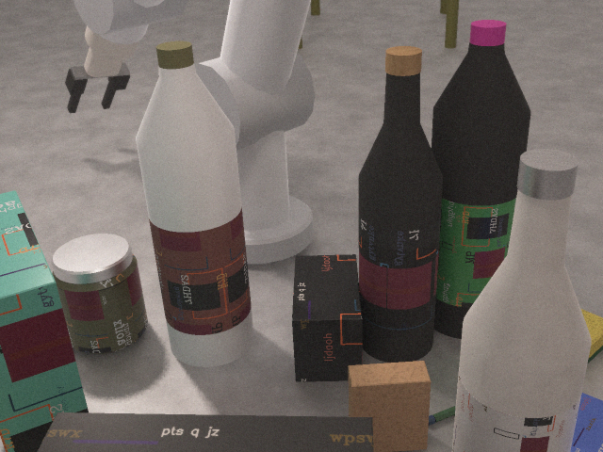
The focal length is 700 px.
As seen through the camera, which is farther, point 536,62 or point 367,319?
point 536,62

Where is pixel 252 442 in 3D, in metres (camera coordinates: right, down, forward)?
(-0.023, 0.101, 0.326)

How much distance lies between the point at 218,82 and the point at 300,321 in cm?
29.0

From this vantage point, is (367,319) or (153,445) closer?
(153,445)

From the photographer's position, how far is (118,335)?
0.717 metres

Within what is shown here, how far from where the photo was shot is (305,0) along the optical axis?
0.720m

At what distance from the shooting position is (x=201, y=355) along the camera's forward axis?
695mm

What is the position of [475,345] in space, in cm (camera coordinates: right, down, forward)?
(10.4, 7.2, 42.1)

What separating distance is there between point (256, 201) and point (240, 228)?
195 mm

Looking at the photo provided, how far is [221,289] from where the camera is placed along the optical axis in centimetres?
66.5

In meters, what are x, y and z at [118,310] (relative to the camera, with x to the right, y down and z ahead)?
(-0.184, 0.085, 0.705)

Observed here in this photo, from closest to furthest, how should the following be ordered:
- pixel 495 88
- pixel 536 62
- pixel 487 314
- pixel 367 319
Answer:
pixel 487 314
pixel 495 88
pixel 367 319
pixel 536 62

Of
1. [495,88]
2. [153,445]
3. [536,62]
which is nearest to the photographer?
[153,445]

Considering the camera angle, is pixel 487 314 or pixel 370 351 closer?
pixel 487 314

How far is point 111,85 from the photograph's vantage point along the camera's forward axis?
111.4cm

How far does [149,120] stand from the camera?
60.1 centimetres

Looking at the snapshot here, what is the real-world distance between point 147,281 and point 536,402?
0.543 metres

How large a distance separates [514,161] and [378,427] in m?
0.266

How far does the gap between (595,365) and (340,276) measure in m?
0.261

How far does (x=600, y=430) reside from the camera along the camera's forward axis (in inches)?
23.04

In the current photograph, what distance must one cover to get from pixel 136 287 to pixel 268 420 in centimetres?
41.3

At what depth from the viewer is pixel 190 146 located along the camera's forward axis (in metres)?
0.591

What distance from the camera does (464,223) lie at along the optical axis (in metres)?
0.660
